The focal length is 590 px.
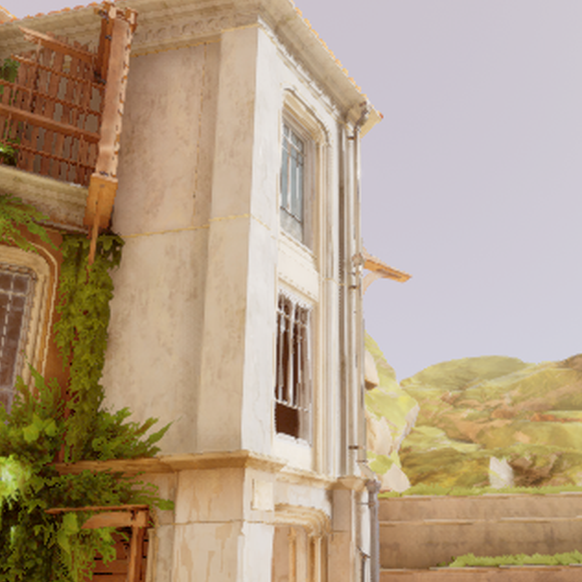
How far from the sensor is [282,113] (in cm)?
1253

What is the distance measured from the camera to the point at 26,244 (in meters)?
10.3

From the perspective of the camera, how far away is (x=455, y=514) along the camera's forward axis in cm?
1186

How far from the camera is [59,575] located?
807cm

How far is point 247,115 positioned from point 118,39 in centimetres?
227

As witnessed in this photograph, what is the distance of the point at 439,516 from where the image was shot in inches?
468

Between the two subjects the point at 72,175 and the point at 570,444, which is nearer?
the point at 72,175

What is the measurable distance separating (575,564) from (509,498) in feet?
6.83

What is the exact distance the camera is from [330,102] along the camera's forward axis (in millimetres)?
13427

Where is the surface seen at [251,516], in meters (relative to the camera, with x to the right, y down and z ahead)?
(-0.54, 3.08, 7.75)

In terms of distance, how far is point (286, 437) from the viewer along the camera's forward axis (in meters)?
9.68

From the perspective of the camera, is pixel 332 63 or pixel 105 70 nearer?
pixel 105 70

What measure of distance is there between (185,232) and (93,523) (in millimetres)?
4780

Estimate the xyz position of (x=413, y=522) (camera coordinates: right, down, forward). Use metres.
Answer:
(2.62, 4.98, 11.83)

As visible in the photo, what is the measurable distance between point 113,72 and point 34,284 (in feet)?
11.8

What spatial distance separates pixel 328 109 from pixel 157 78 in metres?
3.42

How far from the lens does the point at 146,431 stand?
8.97m

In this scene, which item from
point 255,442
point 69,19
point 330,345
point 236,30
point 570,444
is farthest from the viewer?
point 570,444

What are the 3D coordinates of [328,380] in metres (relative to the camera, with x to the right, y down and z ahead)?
(0.71, 1.68, 10.75)

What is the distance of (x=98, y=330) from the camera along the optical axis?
9.88 m

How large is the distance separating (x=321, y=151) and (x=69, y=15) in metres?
5.03

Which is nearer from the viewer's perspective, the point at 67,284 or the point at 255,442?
the point at 255,442

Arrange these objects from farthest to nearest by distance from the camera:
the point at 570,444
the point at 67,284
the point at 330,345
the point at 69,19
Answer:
the point at 570,444
the point at 69,19
the point at 330,345
the point at 67,284
